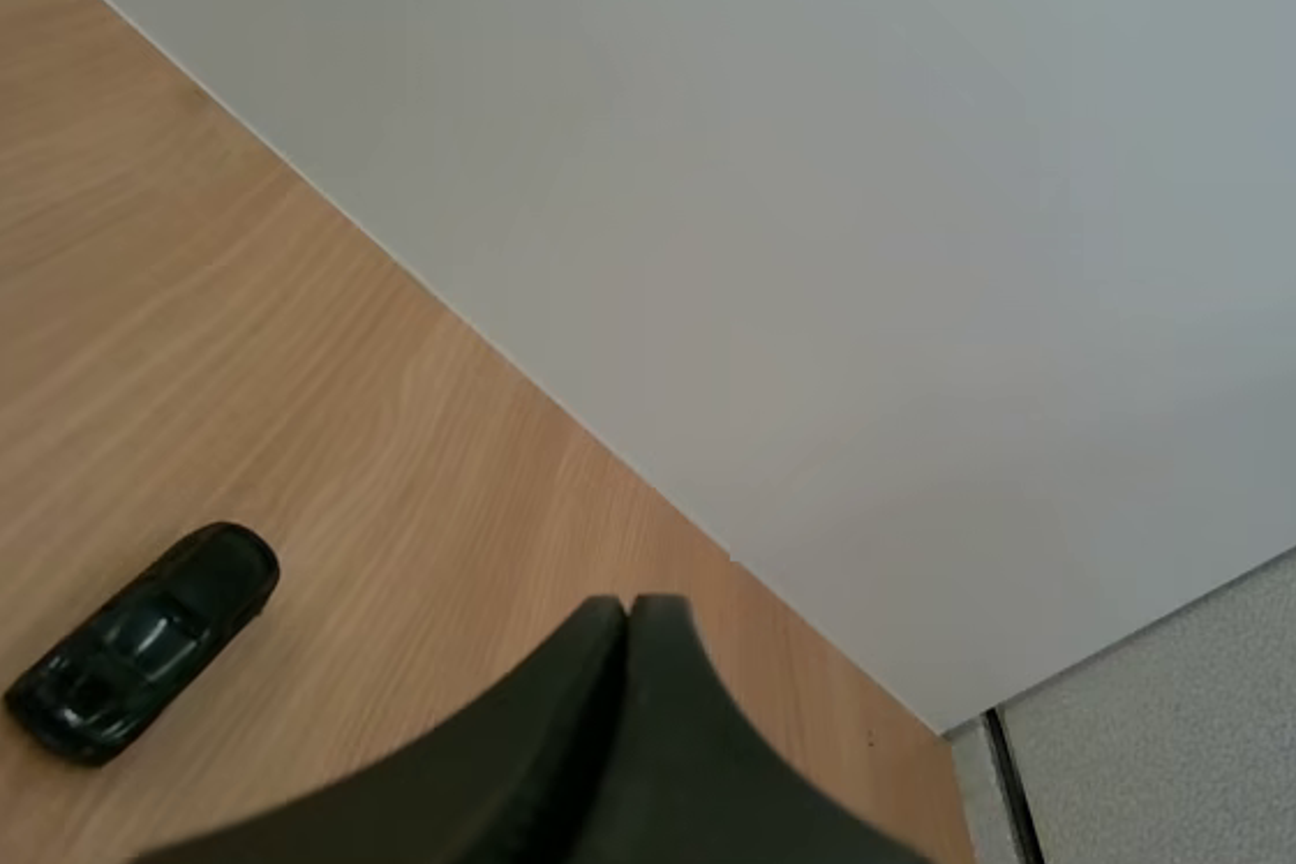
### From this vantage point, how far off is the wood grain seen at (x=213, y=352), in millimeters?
296 mm

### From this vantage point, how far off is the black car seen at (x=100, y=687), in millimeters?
197 mm

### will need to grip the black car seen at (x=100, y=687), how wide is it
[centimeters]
2.6 cm

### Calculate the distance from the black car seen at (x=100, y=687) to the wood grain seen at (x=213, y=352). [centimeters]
13.1 cm

